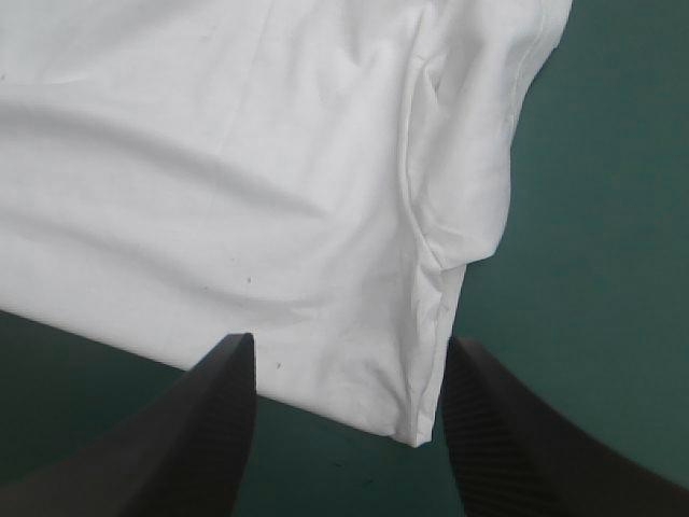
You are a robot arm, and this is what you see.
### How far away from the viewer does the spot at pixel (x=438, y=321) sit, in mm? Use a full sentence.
Measured from the camera, the spot at pixel (x=438, y=321) is 291 millimeters away.

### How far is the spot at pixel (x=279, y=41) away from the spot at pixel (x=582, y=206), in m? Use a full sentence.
Between the spot at pixel (x=279, y=41) and the spot at pixel (x=582, y=206), the distance is 0.199 meters.

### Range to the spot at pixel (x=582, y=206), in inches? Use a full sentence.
Relative to the camera, the spot at pixel (x=582, y=206) sits at a depth of 11.5 inches.

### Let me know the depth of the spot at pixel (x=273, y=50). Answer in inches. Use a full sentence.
In camera coordinates, the spot at pixel (x=273, y=50) has a depth of 12.7 inches.

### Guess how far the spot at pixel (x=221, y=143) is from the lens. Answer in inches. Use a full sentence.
The distance between the lens and the spot at pixel (x=221, y=143) is 12.5 inches.

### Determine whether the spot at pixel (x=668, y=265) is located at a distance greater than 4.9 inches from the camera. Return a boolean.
true

